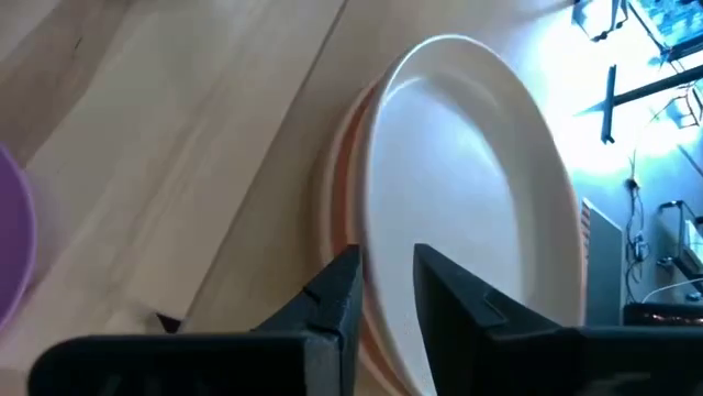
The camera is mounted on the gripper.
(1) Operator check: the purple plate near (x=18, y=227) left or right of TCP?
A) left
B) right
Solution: A
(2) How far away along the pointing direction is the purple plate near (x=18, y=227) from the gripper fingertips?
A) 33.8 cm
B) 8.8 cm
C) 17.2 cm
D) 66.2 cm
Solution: B
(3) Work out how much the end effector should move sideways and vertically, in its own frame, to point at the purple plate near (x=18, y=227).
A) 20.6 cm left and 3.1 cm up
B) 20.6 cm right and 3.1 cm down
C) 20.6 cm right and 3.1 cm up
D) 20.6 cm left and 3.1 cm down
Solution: D
